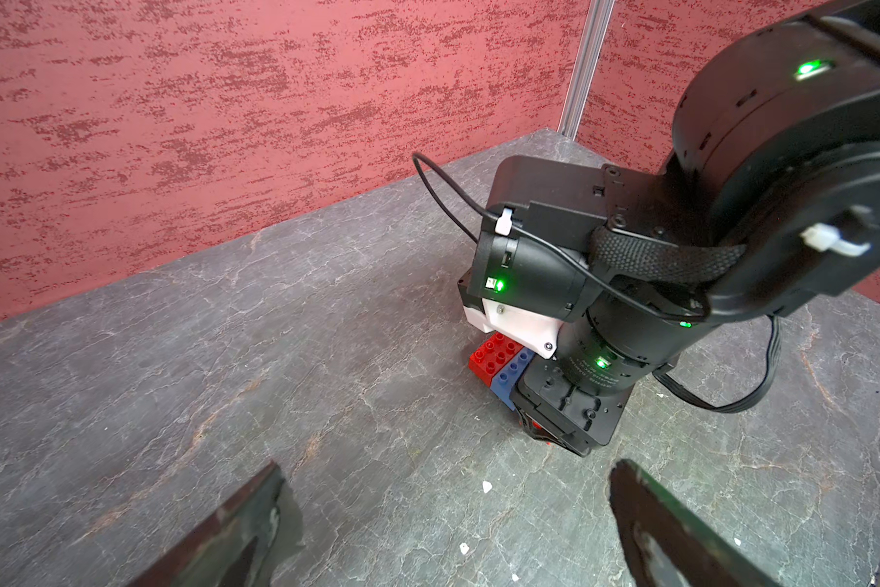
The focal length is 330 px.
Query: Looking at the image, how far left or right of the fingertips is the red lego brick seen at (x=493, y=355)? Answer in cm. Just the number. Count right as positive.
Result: 4.6
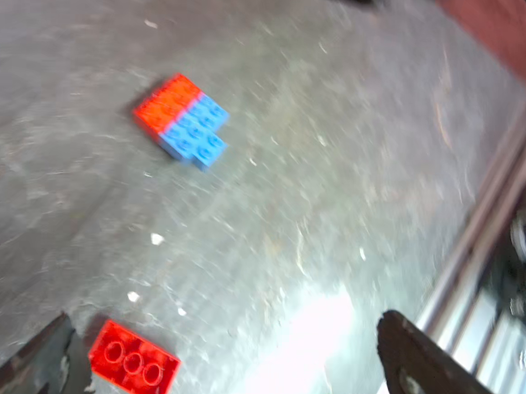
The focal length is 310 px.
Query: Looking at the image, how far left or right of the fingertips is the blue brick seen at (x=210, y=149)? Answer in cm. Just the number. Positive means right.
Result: -1.7
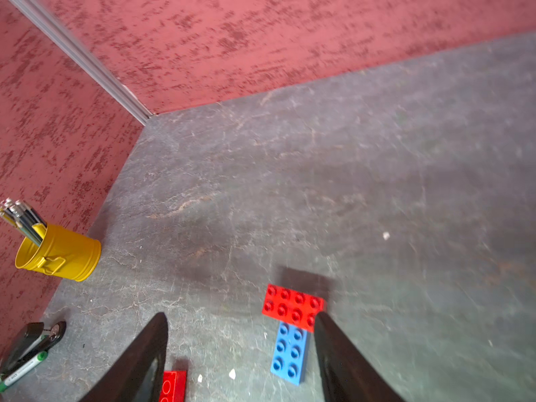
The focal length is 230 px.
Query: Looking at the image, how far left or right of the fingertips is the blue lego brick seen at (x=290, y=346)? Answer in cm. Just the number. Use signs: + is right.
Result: 5.3
